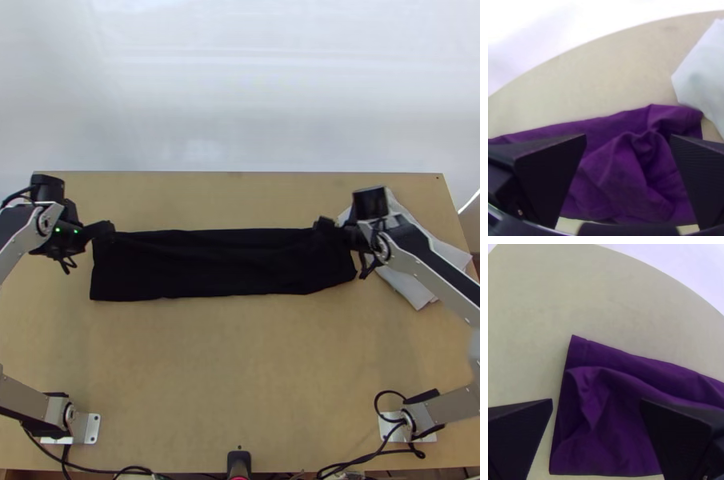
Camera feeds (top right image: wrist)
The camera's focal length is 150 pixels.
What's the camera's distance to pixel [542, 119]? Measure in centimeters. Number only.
32.8

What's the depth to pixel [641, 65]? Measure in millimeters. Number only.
253

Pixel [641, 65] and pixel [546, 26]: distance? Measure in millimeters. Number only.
365

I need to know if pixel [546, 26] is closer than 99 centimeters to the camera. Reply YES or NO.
YES

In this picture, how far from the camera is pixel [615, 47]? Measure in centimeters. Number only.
29.5

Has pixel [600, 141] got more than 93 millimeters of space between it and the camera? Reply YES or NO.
YES

